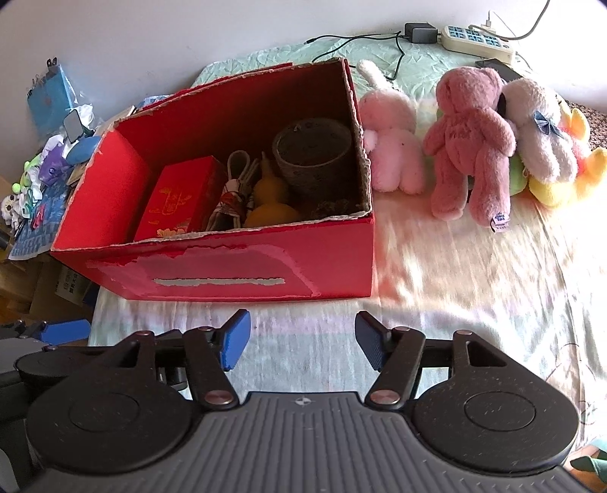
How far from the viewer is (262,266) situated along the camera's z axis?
0.17 metres

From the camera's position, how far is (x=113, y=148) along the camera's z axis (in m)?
0.25

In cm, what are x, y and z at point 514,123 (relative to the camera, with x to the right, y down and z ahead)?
(18.7, -10.8, 18.4)

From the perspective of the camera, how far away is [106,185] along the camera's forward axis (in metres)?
0.25

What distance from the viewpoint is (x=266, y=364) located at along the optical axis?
0.22m

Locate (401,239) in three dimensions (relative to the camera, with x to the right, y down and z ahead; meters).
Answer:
(0.085, -0.004, 0.243)

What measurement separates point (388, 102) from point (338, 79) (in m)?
0.06

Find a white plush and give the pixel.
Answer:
(539, 133)

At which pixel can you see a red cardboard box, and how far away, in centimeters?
(228, 273), 18.5 centimeters

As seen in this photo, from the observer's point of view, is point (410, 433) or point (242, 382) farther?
point (242, 382)

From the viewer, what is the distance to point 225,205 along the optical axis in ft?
0.79

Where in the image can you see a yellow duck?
(581, 167)

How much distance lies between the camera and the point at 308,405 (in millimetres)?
54

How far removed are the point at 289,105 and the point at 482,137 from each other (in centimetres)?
17.7

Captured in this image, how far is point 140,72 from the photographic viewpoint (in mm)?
531

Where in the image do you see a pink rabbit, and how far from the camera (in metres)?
[391,145], 0.239 metres

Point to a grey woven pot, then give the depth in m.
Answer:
(312, 152), 0.267 m

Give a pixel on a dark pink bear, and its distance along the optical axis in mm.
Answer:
(471,141), 188 mm

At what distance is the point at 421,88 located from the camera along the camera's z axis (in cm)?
34.5

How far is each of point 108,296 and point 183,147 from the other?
21.6cm

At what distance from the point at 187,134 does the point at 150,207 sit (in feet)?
0.29

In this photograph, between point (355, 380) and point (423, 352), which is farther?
point (355, 380)

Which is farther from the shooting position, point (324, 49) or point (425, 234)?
point (324, 49)
